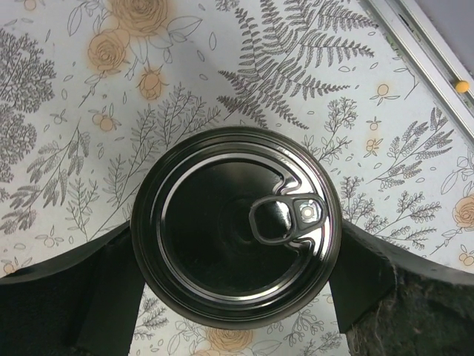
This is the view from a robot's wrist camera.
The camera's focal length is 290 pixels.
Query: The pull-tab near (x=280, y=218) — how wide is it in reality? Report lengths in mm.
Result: around 19 mm
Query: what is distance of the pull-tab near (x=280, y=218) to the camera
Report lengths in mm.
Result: around 121 mm
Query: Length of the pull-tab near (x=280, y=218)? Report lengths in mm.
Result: around 32 mm
